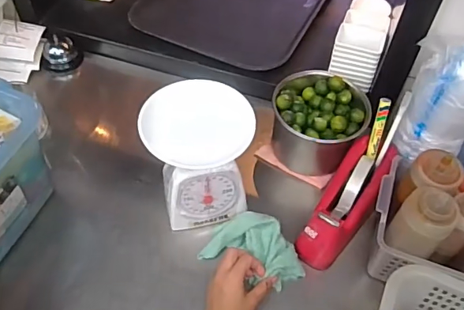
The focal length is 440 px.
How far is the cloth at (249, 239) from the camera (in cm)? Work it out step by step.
Endpoints: (212, 236), (305, 274)
True size: about 14.9 cm
Size in the image = sqrt((305 - 212)^2 + (274 - 236)^2) = 100 px
Depth = focal length * true size / size in the image = 440 * 14.9 / 100 = 65.6 cm
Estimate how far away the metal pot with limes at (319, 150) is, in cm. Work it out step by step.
Endpoints: (321, 70), (321, 175)
True size: about 17.8 cm
Size in the image = 175 - 70 = 105 px
Depth = focal length * true size / size in the image = 440 * 17.8 / 105 = 74.6 cm
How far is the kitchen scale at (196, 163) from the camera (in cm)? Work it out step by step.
Endpoints: (194, 79), (194, 228)
True size: about 22.6 cm
Size in the image = 228 - 79 = 149 px
Depth = focal length * true size / size in the image = 440 * 22.6 / 149 = 66.7 cm
